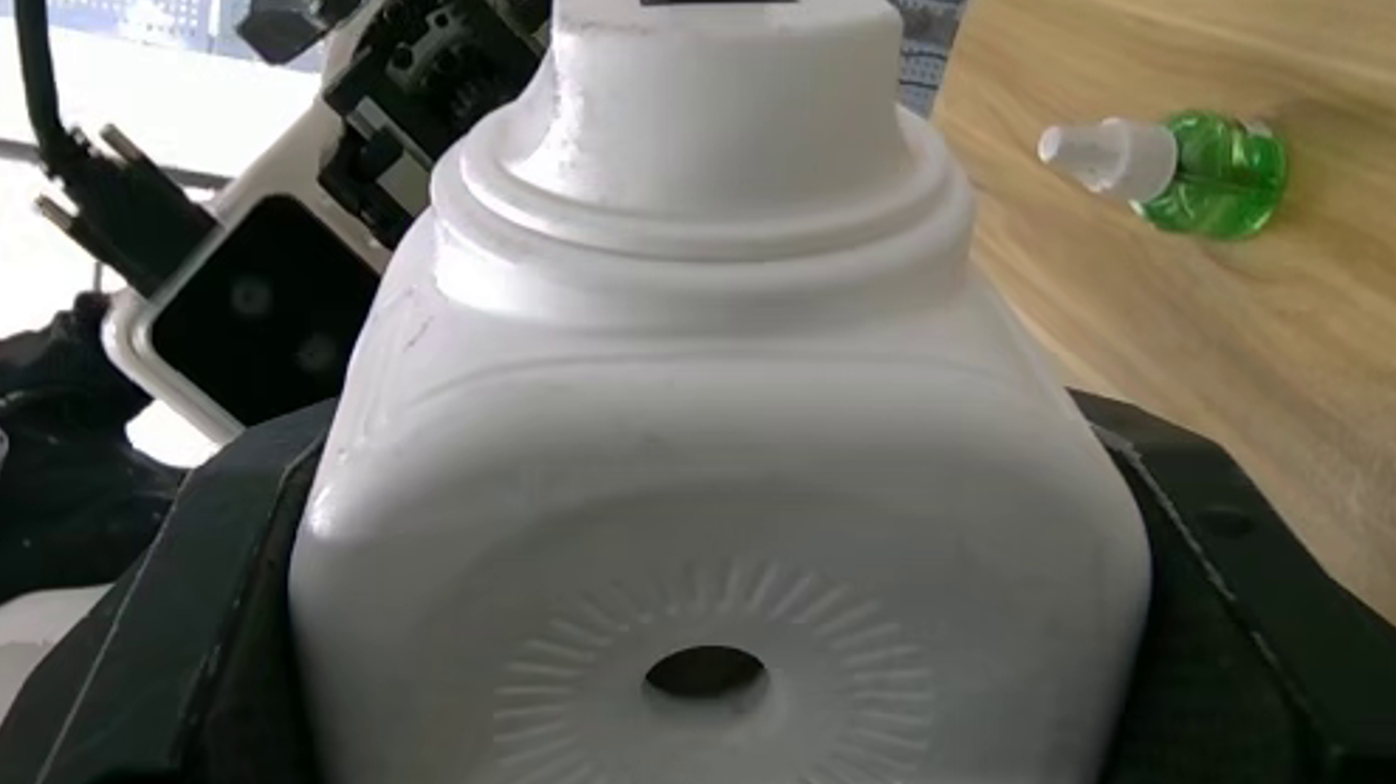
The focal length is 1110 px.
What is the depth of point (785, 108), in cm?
6.5
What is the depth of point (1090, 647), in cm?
7.0
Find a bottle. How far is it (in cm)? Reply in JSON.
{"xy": [1199, 173], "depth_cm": 40.2}
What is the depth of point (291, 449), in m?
0.081
